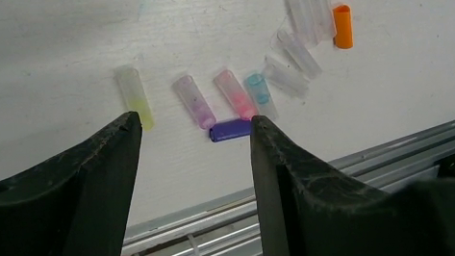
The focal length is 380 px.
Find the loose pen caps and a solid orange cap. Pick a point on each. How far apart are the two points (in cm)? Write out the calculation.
Loose pen caps: pixel (236, 94), depth ≈ 26.0 cm
Solid orange cap: pixel (342, 26), depth ≈ 26.8 cm
Gap in the image plane ≈ 9.0 cm
Depth gap = 26.8 - 26.0 = 0.8 cm
Distance = √(gap in the image plane² + depth gap²) = √(9.0² + 0.8²) = 9.0 cm
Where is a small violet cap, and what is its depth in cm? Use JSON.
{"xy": [230, 129], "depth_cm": 26.7}
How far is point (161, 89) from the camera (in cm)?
24.0
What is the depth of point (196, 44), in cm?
23.7
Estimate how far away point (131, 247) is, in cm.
29.2
